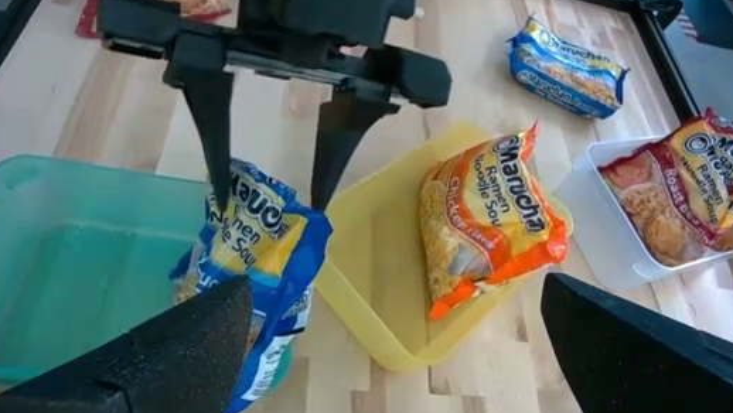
For this image, is the blue packet at <255, 258> less than 0.3 meters away from the camera? (yes/no) yes
From this vantage point, how far off is the spot at pixel <53, 81>? 0.383 meters
What's the depth to the spot at pixel <469, 297>? 0.355 meters
camera to the spot at pixel <641, 178> distance pls 0.431 meters
How far back from the spot at pixel <593, 111> is the spot at pixel <695, 70> along the optical axis? 1.645 meters
Camera-to-spot at pixel <585, 399> range? 0.097 meters
Please compute the straight-line distance between the blue packet at <255, 258> and the spot at pixel <624, 391>. 0.178 meters
Please tell me the depth of the spot at pixel <624, 391> as seen from the camera. 0.083 meters
